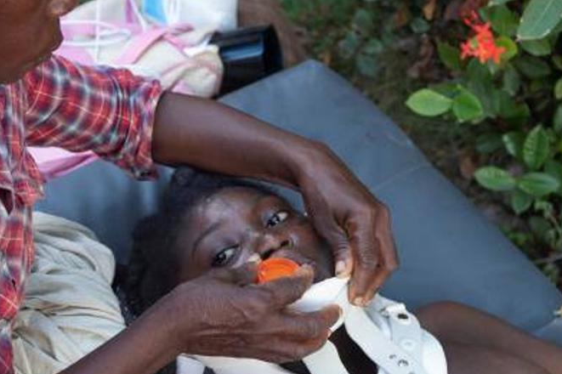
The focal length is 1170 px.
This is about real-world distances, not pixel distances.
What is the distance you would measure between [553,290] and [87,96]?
1.22 metres

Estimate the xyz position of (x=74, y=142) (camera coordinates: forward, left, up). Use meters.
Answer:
(2.24, 0.40, 0.09)

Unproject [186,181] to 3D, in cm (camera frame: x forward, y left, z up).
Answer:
(237, 19, 1)

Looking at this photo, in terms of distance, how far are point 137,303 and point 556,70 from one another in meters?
1.55

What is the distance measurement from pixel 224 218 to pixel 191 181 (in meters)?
0.20

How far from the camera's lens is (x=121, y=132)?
2.26 m

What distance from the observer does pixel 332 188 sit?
214 cm

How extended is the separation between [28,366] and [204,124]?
58 cm

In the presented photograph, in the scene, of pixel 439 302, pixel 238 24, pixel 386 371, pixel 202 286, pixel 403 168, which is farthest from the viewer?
pixel 238 24

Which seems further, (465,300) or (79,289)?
(465,300)

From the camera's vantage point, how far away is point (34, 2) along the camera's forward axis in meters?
1.50

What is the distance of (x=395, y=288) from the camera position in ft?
9.09

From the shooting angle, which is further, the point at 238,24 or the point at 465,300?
the point at 238,24

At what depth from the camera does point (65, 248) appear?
2.44 metres

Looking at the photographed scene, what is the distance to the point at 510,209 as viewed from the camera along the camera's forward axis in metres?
3.53

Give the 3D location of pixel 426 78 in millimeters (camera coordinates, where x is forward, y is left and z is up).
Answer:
(3985, -490, 365)

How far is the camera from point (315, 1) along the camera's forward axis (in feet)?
14.5

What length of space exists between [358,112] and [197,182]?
893 mm

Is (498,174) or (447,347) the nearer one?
(447,347)

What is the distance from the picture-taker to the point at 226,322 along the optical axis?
1681mm

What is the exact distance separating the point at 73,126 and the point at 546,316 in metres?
1.19

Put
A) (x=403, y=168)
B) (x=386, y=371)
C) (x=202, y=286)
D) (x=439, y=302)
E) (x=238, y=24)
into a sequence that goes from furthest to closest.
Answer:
(x=238, y=24)
(x=403, y=168)
(x=439, y=302)
(x=386, y=371)
(x=202, y=286)

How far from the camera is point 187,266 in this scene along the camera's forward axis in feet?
7.19
